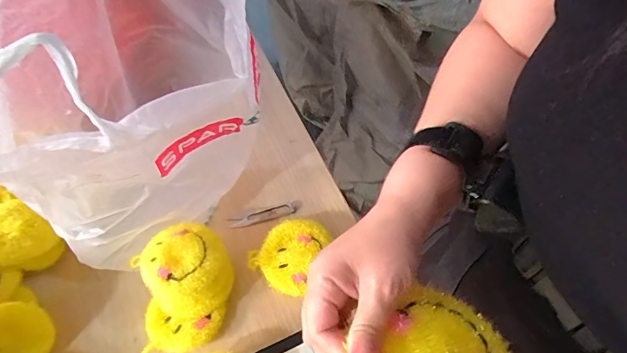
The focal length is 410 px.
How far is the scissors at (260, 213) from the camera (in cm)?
70.5
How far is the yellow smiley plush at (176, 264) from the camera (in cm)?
59.0
